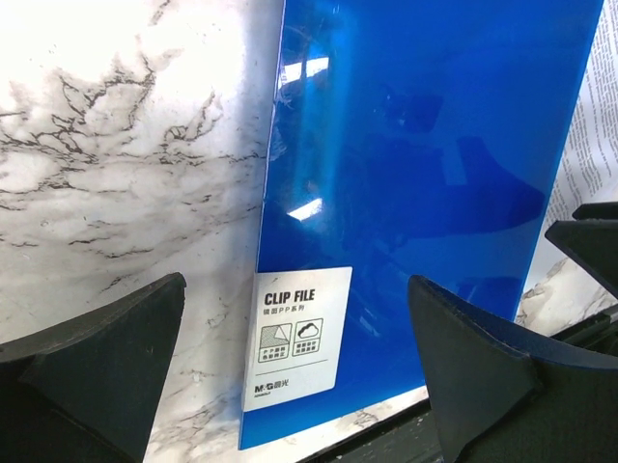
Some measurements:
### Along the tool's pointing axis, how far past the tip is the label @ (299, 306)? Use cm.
1.0 centimeters

